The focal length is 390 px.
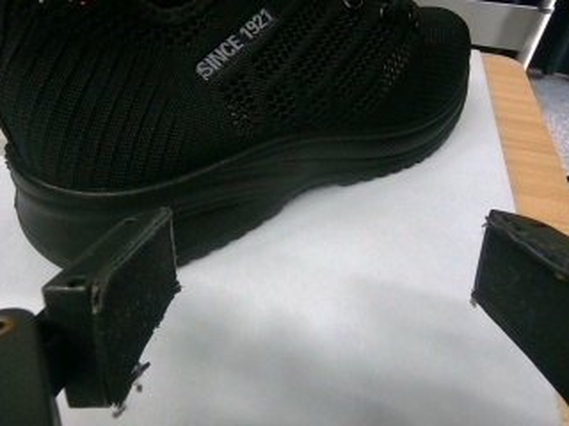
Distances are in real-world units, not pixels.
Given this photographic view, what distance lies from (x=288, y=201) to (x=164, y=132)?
0.073m

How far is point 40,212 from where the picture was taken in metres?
0.141

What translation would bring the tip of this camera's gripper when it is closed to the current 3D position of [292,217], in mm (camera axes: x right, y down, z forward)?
(-6, -4, 72)

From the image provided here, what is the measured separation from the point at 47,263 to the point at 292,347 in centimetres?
10.6

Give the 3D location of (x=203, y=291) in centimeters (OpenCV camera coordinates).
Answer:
(-3.1, 3.1, 15.1)

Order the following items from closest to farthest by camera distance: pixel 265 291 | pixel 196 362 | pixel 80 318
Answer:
pixel 80 318 → pixel 196 362 → pixel 265 291

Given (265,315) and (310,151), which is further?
(310,151)

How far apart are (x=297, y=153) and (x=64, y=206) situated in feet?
0.310

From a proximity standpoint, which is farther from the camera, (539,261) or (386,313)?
(386,313)

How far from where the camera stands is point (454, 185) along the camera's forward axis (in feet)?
0.681

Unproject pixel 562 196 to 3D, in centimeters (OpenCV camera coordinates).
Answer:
(16.7, -1.0, 22.9)

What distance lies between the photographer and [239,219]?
16.8 centimetres

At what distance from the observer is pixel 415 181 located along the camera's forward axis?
20.8 cm

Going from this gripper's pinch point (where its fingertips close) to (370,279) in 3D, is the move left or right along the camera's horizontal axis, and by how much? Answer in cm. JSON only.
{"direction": "right", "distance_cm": 2.6}

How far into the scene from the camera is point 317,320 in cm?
14.4

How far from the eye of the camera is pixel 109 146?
137 millimetres

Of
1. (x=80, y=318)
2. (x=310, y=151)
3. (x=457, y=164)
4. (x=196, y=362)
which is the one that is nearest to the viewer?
(x=80, y=318)

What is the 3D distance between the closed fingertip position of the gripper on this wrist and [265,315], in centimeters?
4.8

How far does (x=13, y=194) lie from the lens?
0.189 m

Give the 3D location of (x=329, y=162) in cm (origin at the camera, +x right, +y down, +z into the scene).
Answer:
(2.2, -2.4, 18.6)

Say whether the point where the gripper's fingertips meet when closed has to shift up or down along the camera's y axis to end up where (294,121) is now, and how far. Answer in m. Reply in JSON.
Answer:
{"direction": "up", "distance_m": 0.046}

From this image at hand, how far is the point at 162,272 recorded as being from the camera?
87mm

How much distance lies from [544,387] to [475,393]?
0.025 meters

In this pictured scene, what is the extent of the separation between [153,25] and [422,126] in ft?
0.464

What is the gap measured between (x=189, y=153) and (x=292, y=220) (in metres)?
0.059

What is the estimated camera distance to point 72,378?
65 millimetres
